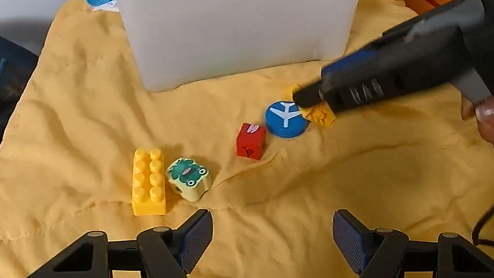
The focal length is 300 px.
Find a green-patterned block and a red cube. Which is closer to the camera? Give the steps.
Green-patterned block: at (189, 178), depth ~ 20.5 cm
Red cube: at (250, 139), depth ~ 22.8 cm
Comparison: 20.5 < 22.8
Closer to the camera: green-patterned block
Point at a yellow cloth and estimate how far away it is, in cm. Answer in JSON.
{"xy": [72, 112], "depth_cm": 24.4}
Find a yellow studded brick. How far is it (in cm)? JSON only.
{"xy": [149, 179], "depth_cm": 19.8}
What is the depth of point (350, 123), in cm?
26.5
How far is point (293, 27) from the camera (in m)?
0.281
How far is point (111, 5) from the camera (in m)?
0.373
